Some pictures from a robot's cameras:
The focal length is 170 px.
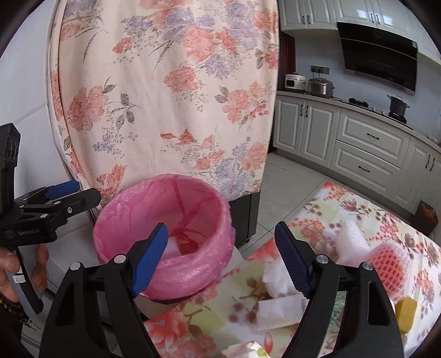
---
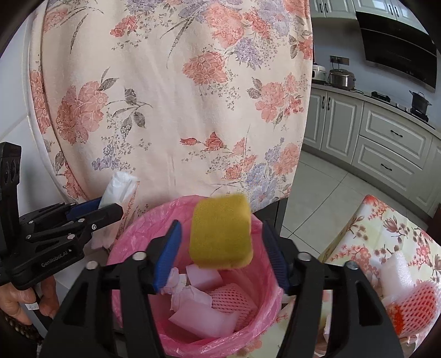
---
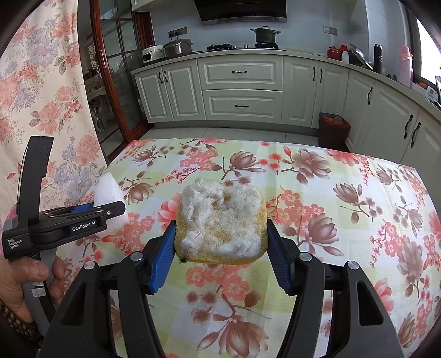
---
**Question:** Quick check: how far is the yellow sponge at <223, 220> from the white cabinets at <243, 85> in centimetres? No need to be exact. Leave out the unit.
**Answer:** 148

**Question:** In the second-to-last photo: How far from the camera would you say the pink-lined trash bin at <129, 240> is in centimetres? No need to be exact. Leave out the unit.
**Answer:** 23

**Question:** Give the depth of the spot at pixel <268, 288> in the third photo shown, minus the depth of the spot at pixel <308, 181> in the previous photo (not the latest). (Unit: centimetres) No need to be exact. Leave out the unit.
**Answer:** -120

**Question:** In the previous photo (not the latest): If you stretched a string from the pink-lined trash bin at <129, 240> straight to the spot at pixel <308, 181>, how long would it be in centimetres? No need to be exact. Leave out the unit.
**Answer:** 144

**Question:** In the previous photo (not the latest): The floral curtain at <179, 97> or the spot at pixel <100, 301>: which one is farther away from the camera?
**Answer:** floral curtain at <179, 97>

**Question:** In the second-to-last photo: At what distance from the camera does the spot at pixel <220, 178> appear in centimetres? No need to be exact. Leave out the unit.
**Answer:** 41

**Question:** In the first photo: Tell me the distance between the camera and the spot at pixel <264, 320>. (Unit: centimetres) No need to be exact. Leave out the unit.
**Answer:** 15

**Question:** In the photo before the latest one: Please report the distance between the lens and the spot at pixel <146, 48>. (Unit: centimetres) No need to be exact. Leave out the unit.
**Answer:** 20

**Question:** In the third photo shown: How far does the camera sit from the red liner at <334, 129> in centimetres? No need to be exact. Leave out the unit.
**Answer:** 107

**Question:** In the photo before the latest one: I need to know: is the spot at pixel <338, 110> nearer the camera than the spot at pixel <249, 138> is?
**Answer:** No.

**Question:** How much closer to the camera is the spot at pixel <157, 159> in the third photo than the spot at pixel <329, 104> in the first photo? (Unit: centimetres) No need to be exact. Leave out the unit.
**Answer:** 90

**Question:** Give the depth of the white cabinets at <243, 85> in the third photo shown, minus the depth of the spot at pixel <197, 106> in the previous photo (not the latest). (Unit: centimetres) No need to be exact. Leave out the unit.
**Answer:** 99

